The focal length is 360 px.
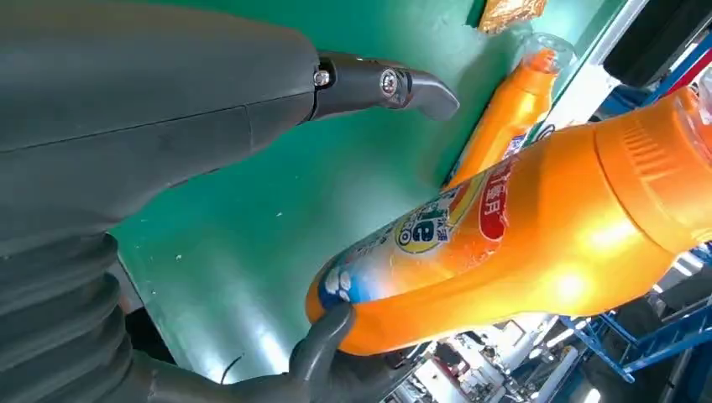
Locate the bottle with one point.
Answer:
(520,243)

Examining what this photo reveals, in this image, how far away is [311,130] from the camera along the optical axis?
12.44 inches

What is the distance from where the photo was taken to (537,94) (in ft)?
1.52

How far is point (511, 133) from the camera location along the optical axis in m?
0.49

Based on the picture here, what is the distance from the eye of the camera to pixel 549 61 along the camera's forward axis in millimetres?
442

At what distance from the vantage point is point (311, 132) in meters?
0.32
